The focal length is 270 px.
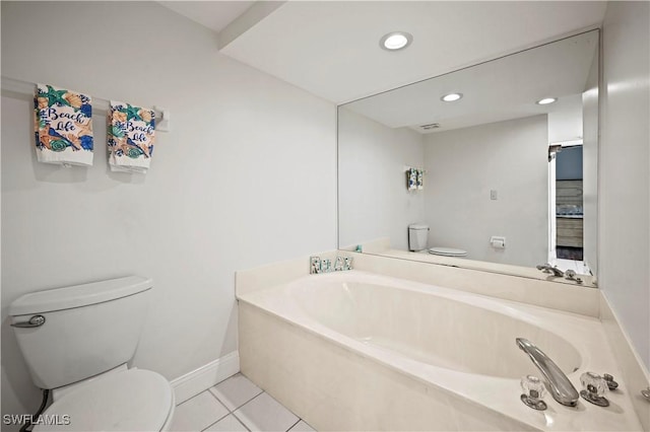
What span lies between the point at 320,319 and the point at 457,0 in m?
2.13

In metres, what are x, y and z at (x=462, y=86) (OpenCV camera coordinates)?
(1.03, -0.97, 2.02)

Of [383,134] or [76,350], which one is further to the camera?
[383,134]

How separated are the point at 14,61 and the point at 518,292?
284cm

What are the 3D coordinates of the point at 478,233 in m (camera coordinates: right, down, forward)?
(1.16, 0.13, 2.05)

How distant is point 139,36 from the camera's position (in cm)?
145

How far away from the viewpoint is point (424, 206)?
232cm

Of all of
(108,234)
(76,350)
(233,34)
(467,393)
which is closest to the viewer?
(467,393)

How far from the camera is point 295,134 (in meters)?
2.25

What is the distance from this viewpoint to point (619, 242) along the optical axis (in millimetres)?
1039

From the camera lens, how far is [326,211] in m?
2.56

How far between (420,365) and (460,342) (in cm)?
81

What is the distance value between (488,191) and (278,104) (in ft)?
5.64

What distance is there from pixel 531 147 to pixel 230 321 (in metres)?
2.38

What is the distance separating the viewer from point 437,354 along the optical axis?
1821 mm

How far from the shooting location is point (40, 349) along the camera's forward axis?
104 cm

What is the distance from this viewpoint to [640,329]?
80cm

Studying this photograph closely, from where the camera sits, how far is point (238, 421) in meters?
1.48

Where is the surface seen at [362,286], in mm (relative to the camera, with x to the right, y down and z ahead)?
(306, 583, 2236)

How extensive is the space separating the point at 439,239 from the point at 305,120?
153 centimetres

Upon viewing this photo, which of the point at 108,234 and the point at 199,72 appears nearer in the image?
the point at 108,234

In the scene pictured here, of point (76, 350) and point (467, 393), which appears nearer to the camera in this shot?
point (467, 393)

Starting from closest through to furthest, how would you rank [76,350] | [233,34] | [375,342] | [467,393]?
[467,393], [76,350], [233,34], [375,342]
